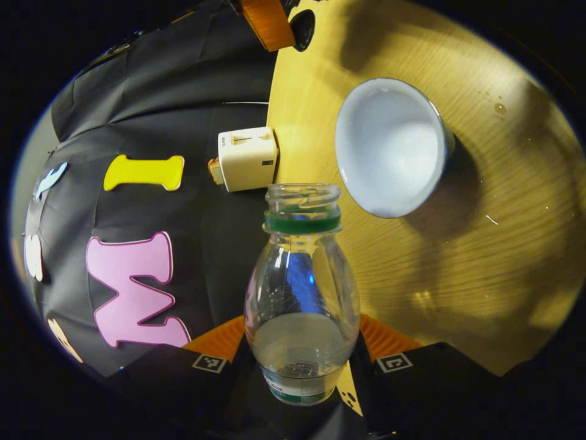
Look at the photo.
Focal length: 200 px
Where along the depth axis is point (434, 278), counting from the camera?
About 11.7 centimetres from the camera.
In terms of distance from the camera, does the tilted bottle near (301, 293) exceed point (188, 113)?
nope
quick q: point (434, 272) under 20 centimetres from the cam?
yep
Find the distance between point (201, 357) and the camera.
Roughly 6.3 centimetres from the viewpoint.
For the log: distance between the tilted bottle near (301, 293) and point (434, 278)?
It's about 11.2 centimetres.
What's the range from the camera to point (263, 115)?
I'd estimate 76.1 centimetres.
